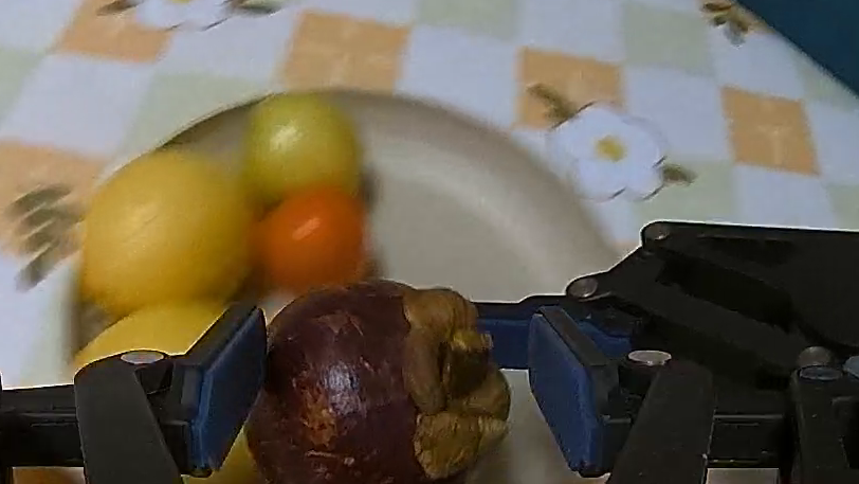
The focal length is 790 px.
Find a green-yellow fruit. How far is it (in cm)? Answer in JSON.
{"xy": [297, 145], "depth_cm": 27.0}
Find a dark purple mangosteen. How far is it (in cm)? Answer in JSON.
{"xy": [378, 397], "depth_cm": 13.7}
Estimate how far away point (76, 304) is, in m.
0.24
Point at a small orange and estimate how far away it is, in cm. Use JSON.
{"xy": [314, 234], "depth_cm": 24.8}
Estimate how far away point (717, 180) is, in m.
0.34
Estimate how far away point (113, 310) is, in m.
0.23
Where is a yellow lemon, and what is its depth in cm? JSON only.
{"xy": [165, 229], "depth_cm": 23.1}
